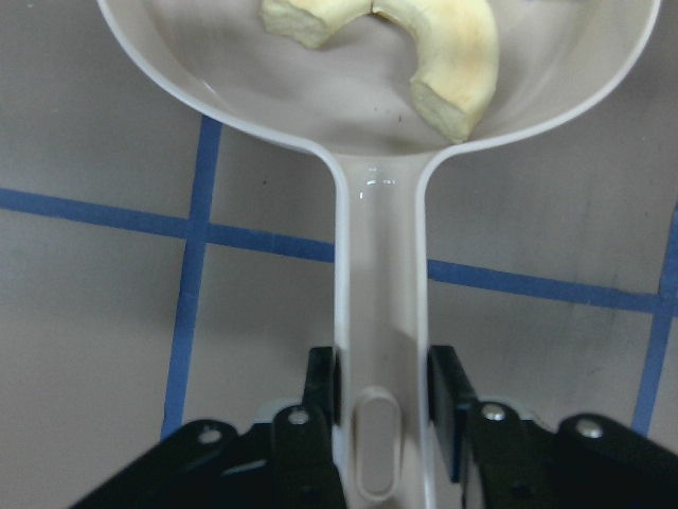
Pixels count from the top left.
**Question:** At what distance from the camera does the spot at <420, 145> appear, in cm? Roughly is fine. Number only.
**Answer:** 22

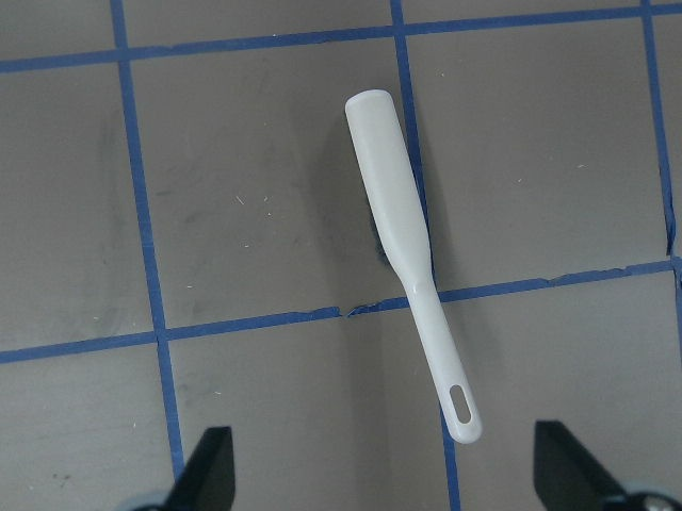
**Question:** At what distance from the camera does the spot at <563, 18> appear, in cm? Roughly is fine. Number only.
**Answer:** 44

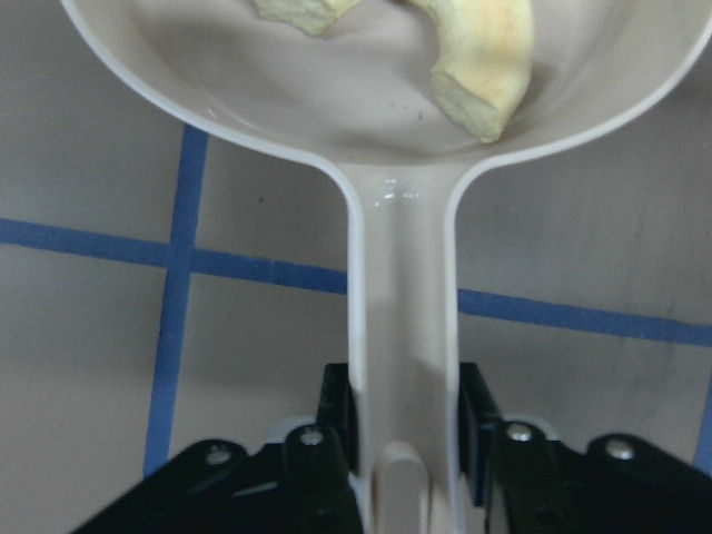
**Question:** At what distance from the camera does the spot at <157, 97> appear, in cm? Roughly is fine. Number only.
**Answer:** 15

